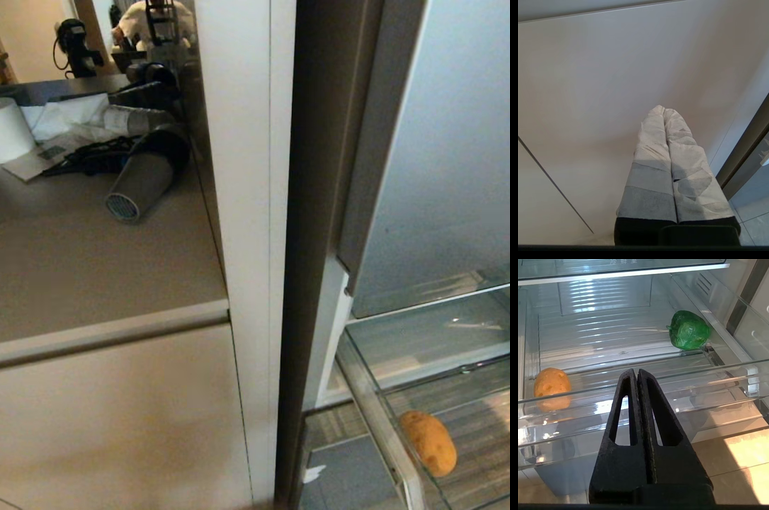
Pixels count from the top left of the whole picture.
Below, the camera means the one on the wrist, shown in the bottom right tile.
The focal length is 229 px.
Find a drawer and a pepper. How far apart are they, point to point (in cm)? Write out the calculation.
Drawer: pixel (682, 379), depth ≈ 29.4 cm
Pepper: pixel (689, 330), depth ≈ 46.0 cm
Difference across the image ≈ 12.1 cm
Depth difference = 46.0 - 29.4 = 16.6 cm
Total distance = √(difference across the image² + depth difference²) = √(12.1² + 16.6²) = 20.5 cm
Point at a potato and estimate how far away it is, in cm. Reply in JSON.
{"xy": [552, 383], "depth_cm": 36.2}
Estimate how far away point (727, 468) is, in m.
1.138
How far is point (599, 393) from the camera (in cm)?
26.2
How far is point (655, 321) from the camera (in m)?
0.574
